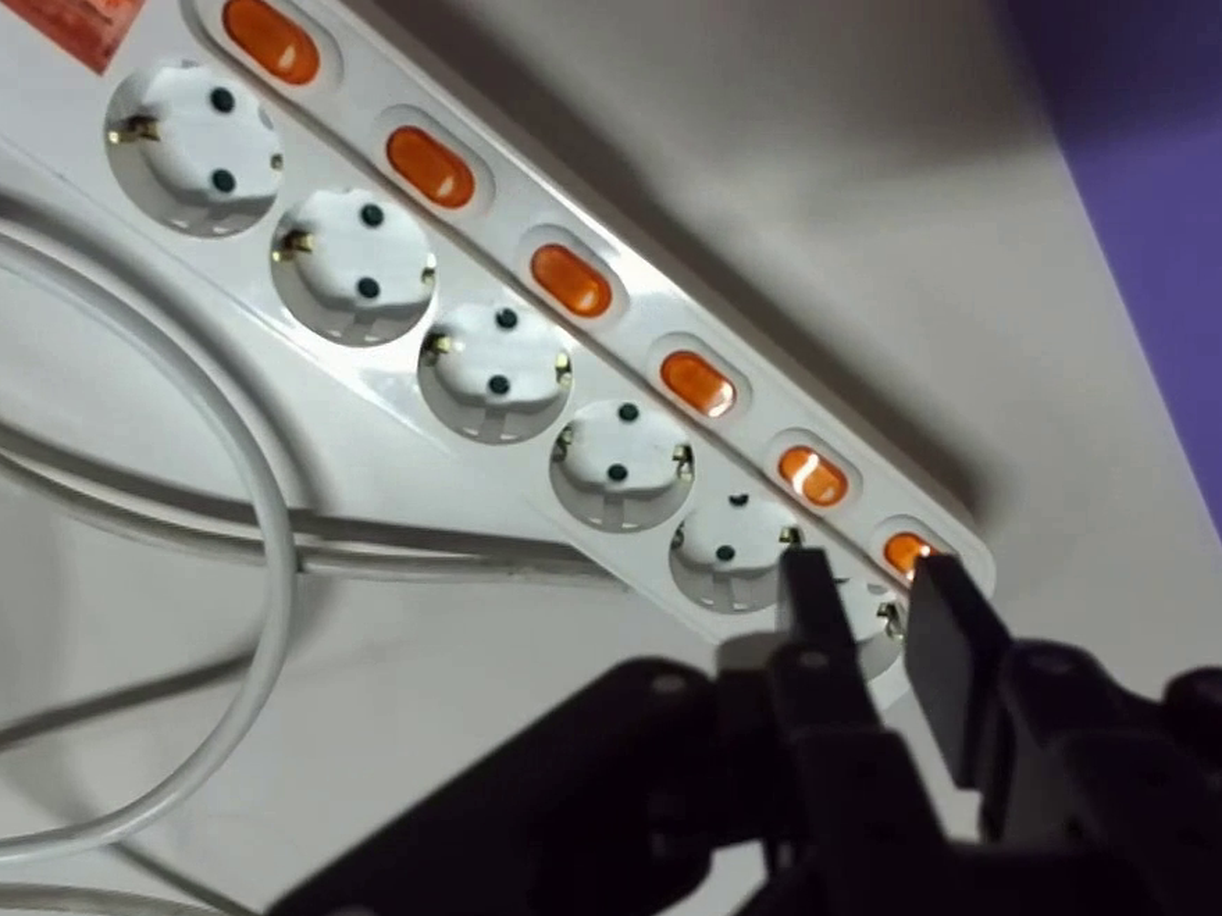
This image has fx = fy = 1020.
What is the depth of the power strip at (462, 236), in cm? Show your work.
Physical size ≈ 7.7 cm
Edge pixels: (353, 391), (531, 140)
Size in the image = √((531 - 353)² + (391 - 140)²) = 308 px
Distance from the camera = focal length · physical size / size in the image = 1020 · 7.7 / 308 = 25.5 cm
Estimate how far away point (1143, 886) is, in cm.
8.4
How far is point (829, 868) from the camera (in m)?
0.084
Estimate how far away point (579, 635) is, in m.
0.343
